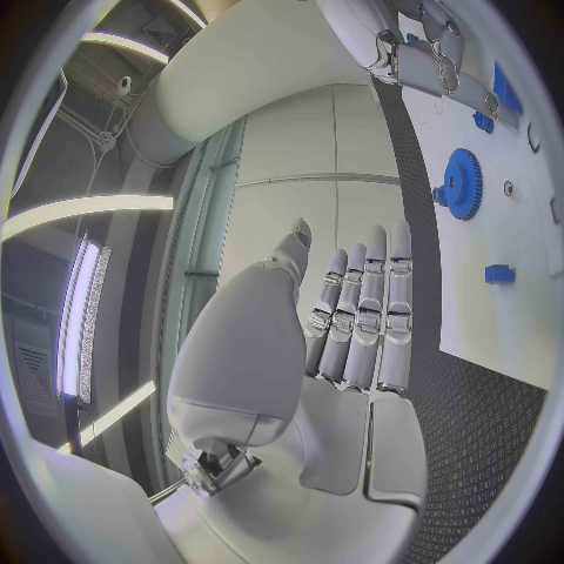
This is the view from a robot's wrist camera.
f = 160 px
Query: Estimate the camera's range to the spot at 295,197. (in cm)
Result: 103.3 centimetres
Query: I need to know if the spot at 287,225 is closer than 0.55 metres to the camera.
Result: no
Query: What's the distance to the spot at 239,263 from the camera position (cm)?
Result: 112.8 centimetres
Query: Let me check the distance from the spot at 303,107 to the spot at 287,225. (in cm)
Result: 95.3 centimetres
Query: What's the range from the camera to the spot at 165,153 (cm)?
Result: 128.7 centimetres
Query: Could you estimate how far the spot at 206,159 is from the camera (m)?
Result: 1.682 metres
